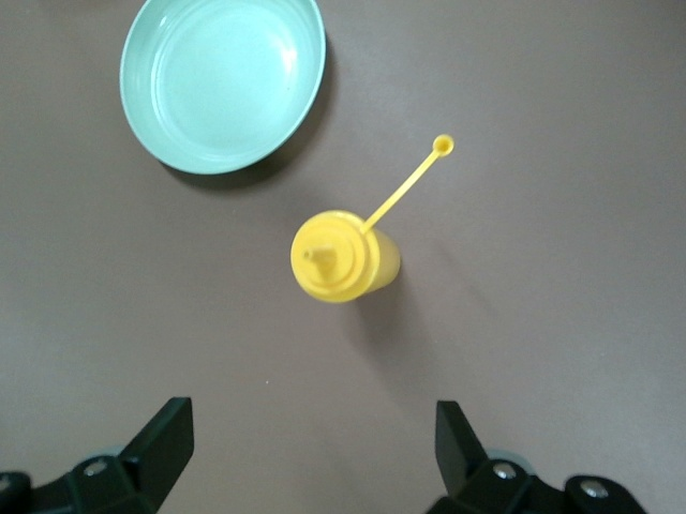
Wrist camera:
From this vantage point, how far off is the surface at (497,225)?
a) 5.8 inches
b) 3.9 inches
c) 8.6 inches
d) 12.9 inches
d
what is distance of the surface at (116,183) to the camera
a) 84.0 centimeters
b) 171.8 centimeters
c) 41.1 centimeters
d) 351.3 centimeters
c
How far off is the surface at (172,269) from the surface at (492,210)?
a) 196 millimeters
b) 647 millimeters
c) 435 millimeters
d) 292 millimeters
d
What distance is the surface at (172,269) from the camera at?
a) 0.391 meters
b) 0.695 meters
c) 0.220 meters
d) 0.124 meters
a
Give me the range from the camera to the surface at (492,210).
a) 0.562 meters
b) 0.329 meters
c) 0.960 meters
b
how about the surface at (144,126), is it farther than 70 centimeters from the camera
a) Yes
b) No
b
